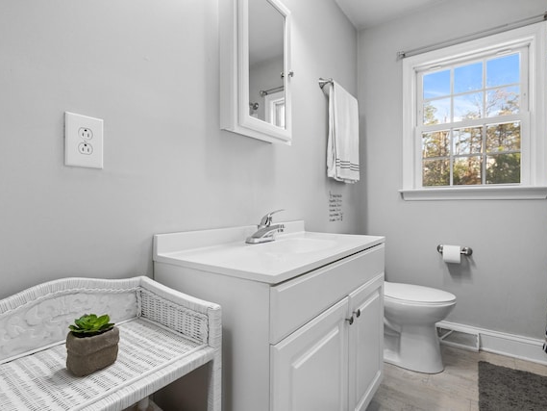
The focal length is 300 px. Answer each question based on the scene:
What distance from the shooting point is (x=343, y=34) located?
2325 millimetres

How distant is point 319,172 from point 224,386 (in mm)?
1435

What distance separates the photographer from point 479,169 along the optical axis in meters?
2.14

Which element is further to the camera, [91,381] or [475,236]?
[475,236]

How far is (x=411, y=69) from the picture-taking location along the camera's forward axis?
7.65 feet

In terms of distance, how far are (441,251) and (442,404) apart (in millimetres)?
1035

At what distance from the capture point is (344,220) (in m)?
2.29

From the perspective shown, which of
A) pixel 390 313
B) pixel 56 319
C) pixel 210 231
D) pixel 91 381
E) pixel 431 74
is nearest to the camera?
pixel 91 381

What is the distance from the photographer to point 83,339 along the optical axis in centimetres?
61

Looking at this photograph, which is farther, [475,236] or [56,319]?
[475,236]

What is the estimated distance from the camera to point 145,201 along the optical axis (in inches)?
39.1

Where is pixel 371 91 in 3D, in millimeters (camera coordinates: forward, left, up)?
(2508, -814, 941)

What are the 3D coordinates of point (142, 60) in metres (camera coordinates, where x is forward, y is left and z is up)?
(0.99, 0.42, 0.46)

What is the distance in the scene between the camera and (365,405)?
4.31ft

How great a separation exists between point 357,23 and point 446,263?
2.01 m

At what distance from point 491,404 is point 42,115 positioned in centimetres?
217

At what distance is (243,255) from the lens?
3.59 ft

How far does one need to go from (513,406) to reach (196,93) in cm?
206

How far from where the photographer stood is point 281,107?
4.94ft

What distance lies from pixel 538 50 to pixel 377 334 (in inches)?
80.3

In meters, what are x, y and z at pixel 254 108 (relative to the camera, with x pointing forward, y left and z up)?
(1.33, 0.08, 0.42)

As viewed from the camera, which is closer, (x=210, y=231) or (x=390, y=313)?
(x=210, y=231)

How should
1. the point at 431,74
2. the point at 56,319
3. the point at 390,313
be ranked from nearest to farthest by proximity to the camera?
the point at 56,319
the point at 390,313
the point at 431,74
